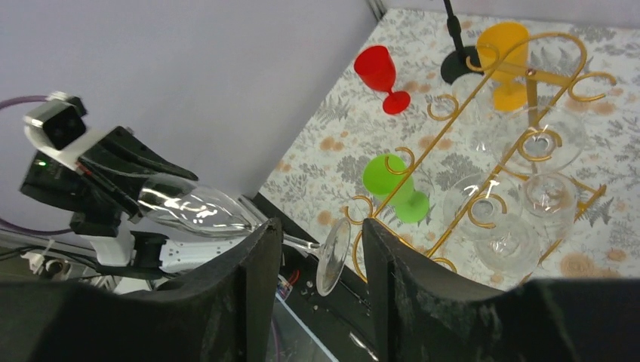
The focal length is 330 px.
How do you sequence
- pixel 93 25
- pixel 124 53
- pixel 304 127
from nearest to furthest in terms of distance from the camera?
pixel 93 25
pixel 124 53
pixel 304 127

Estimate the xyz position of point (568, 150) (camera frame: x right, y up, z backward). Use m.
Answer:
(0.215, 0.030, -0.283)

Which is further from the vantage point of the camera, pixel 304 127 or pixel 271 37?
pixel 304 127

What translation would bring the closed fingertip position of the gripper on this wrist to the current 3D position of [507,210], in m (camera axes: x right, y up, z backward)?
(0.166, -0.004, -0.141)

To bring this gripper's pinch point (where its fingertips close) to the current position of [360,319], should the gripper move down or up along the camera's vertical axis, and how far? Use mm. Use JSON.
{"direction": "down", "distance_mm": 256}

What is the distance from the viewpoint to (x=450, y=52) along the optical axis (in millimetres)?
823

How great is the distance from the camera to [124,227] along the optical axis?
1.876ft

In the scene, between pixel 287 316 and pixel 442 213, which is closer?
pixel 442 213

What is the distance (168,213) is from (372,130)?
0.597 meters

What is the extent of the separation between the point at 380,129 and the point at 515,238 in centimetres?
52.8

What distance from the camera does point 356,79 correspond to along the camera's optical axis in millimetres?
959

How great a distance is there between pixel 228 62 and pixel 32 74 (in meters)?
0.381

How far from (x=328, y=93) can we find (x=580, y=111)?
25.74 inches

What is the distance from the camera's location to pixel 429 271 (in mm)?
83

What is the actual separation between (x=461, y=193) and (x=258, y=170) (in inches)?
23.39

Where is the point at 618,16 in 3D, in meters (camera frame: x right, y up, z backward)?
(0.571, 0.326, -0.626)

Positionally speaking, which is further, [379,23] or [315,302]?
[379,23]

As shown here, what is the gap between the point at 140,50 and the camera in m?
0.675

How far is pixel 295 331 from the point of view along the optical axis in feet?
2.380

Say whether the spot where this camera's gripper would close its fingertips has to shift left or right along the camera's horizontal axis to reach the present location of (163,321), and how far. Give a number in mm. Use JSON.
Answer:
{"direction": "left", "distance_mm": 22}

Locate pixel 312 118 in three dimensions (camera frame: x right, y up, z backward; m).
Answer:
(-0.031, 0.199, -0.986)

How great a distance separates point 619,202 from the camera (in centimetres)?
52.5

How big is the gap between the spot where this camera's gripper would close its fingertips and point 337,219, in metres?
0.648

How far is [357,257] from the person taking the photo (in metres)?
0.727

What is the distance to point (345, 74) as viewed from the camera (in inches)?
39.12

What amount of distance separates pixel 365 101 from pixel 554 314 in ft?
2.989

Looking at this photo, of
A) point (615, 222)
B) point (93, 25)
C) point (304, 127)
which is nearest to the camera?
point (615, 222)
